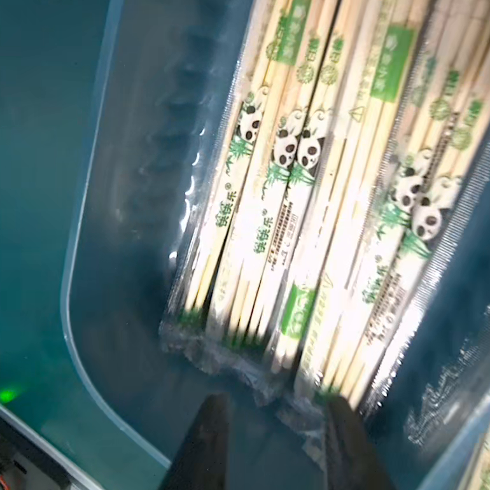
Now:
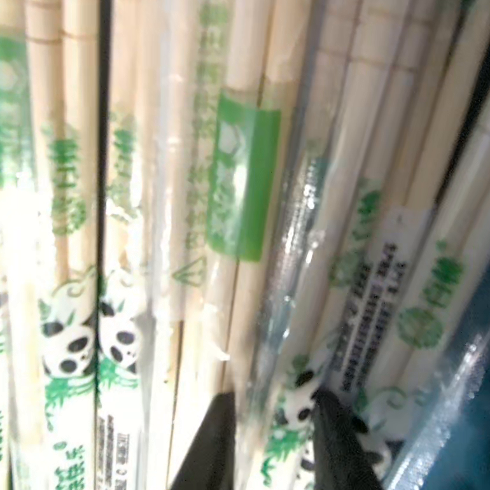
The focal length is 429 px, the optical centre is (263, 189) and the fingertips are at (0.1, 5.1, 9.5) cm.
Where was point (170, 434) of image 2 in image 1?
[324, 213]
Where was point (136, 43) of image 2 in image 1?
[351, 3]
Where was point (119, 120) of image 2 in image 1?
[338, 35]
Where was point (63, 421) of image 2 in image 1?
[269, 195]
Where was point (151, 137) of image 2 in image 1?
[352, 43]
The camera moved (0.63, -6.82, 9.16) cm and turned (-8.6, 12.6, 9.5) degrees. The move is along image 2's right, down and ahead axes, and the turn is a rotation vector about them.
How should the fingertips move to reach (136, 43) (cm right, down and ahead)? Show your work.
In image 1: (351, 3)
Lens distortion: small, but non-square pixels can throw off triangulation
Depth by eye ≈ 7.6 cm
Right of the camera ≈ -2.2 cm
Down from the camera ≈ -2.4 cm
From the fingertips = (right, down, depth) - fingertips = (-2.2, -2.4, 7.6) - (0.1, 5.1, 9.5) = (-2.3, -7.5, -1.9) cm
Between the fingers? no
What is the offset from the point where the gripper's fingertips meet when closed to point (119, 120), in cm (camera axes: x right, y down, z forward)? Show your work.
In image 1: (338, 35)
Lens distortion: small, but non-square pixels can throw off triangulation
Depth by eye ≈ 8.1 cm
Right of the camera = (x - centre x) · depth / focal length = (119 - 263) · 8.1 / 429 = -2.7 cm
Down from the camera = (y - centre y) · depth / focal length = (120 - 189) · 8.1 / 429 = -1.3 cm
From the fingertips = (right, down, depth) - fingertips = (-2.7, -1.3, 8.1) - (0.1, 5.1, 9.5) = (-2.8, -6.4, -1.4) cm
Between the fingers? no
